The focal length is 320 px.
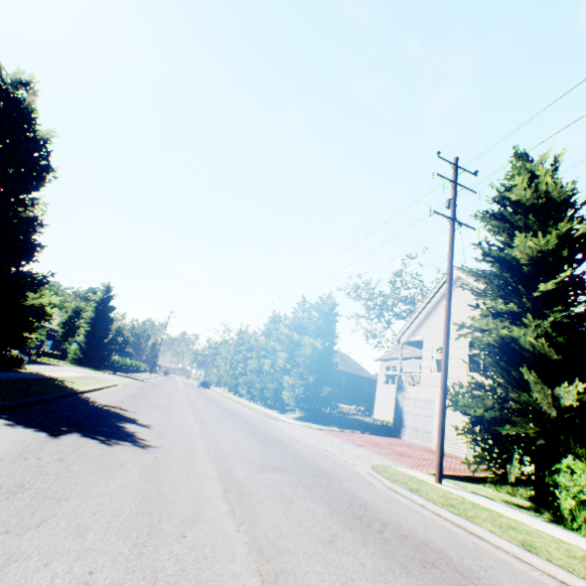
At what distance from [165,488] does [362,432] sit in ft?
63.8

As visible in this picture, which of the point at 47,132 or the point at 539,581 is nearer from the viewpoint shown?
the point at 539,581

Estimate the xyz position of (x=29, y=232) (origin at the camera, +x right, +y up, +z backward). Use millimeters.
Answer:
(-12387, 2804, -14791)

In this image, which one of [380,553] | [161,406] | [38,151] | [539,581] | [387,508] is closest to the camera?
[380,553]

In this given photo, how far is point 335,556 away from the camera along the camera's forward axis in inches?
138

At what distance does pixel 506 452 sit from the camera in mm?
10113

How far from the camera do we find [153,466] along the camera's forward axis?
207 inches

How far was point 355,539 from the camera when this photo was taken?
13.5 feet

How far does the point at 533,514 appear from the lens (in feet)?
25.7

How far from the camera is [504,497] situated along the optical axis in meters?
10.3

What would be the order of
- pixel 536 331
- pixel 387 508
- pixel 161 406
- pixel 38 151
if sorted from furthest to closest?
pixel 38 151
pixel 161 406
pixel 536 331
pixel 387 508

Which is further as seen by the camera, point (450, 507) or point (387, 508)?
point (450, 507)

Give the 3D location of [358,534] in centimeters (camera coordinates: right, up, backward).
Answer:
(87, -324, -429)

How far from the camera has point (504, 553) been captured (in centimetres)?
493

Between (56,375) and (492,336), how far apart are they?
19.5 meters

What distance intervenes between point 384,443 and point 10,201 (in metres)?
23.1

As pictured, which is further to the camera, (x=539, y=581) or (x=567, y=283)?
(x=567, y=283)

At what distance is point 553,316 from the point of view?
945 cm

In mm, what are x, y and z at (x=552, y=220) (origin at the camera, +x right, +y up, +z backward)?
(8873, 2447, -10924)

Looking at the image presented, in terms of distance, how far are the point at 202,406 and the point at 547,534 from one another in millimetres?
15779

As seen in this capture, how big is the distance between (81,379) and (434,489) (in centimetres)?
1747

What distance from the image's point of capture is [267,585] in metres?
2.71

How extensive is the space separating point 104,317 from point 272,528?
40.0 meters
